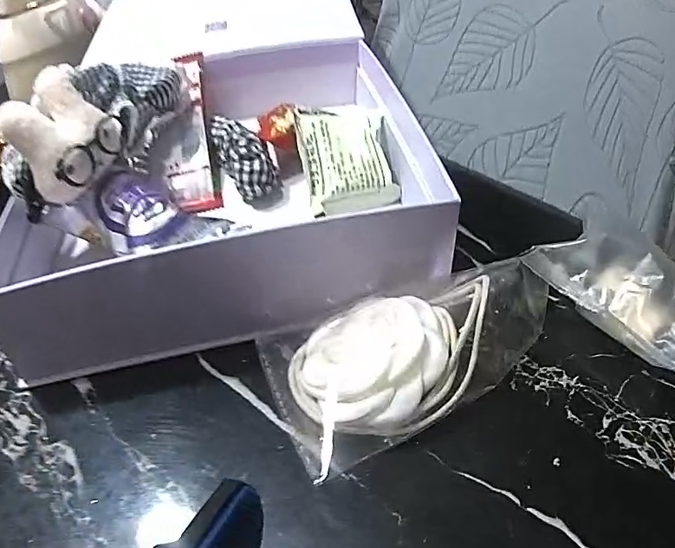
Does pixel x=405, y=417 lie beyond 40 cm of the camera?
no

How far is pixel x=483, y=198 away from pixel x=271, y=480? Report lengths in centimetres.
20.9 cm

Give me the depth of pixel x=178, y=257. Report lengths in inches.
8.0 in

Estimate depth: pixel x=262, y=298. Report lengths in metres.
0.227 m

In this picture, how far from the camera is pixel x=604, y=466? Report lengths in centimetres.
18.0 cm

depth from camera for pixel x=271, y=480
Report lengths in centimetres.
19.1 cm

